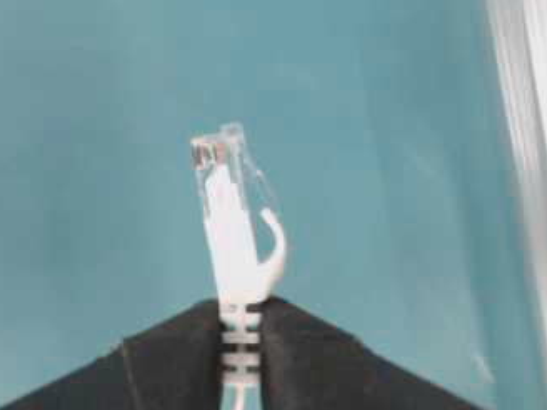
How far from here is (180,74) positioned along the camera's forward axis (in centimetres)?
22.7

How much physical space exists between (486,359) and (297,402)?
138 mm

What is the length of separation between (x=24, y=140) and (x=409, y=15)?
8.4 centimetres

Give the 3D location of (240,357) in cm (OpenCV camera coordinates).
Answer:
(-0.5, 2.2, 15.5)

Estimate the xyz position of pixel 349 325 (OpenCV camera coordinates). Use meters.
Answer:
(0.016, 0.026, 0.231)

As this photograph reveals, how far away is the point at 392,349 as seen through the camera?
23.2cm

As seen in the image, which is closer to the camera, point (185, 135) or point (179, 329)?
point (179, 329)

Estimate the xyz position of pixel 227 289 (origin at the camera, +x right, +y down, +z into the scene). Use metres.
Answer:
(-0.007, 0.012, 0.157)

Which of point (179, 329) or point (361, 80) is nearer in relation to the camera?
point (179, 329)

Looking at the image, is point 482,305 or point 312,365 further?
point 482,305

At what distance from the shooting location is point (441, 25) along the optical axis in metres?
0.23

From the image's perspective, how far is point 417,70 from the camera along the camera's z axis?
23.1 centimetres

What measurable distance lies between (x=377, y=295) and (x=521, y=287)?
31 mm

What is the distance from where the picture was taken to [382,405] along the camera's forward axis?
10.2cm

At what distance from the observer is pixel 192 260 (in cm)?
22.8

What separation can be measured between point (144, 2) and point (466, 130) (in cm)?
7.2

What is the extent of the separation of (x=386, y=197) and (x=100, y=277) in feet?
0.20

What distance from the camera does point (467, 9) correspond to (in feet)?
0.76

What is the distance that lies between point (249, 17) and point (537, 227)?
0.08 metres

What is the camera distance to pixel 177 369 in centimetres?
11.5

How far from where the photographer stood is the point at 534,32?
0.23m
